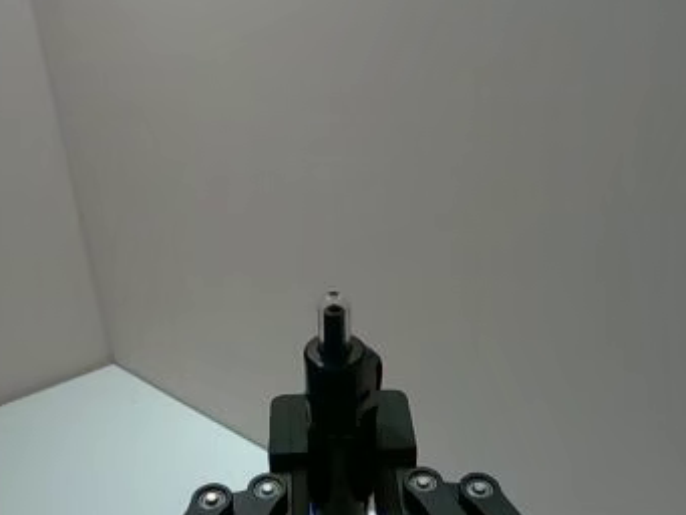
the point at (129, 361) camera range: 0.95 meters
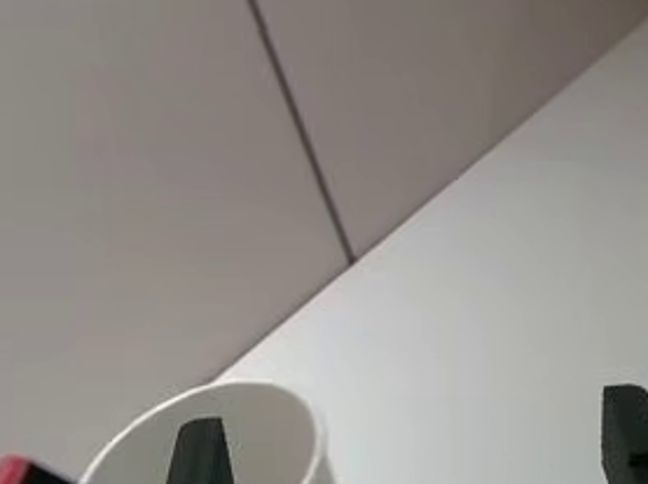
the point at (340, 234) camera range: 0.62 meters
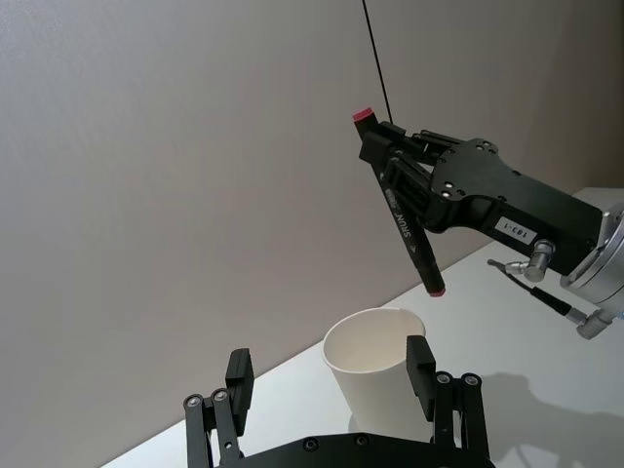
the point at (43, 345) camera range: 0.38 meters
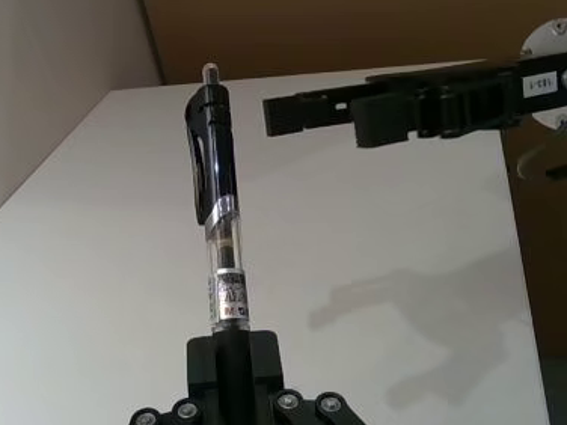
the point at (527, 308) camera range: 0.45 meters
